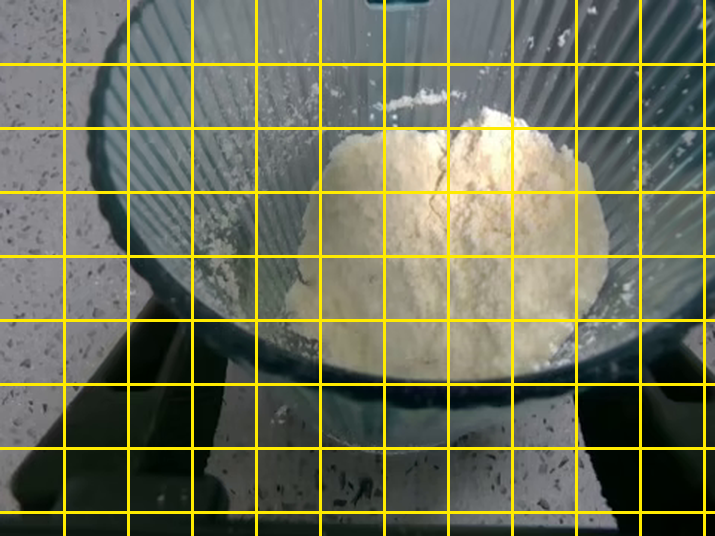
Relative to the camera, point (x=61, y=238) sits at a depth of 179 mm.
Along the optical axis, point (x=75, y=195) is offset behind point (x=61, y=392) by 27 mm.
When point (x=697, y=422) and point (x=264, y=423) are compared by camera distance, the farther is point (x=264, y=423).
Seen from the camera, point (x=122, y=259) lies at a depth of 177 mm.
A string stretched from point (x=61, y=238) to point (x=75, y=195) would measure 19 mm.
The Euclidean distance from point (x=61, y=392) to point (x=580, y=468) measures 171 mm.
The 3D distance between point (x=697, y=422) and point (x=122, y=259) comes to 175 mm.
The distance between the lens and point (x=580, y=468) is 153 mm.
